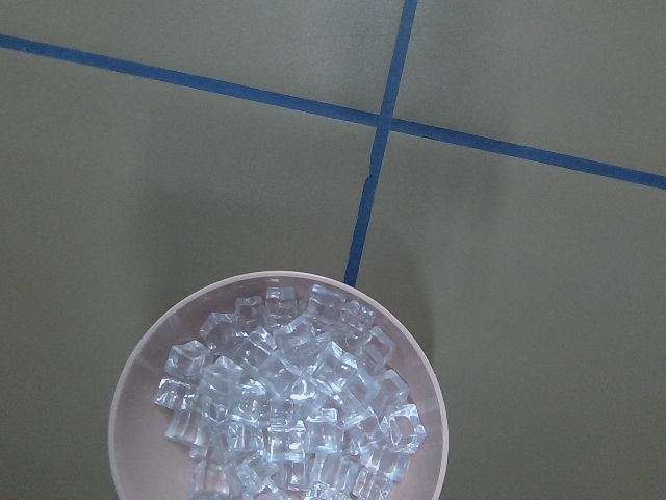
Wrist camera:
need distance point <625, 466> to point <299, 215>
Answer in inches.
Around 12.9 in

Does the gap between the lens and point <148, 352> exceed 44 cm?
No

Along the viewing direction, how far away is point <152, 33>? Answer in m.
Around 0.379 m

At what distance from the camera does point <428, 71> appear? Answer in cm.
Around 37.9 cm

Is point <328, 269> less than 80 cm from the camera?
Yes

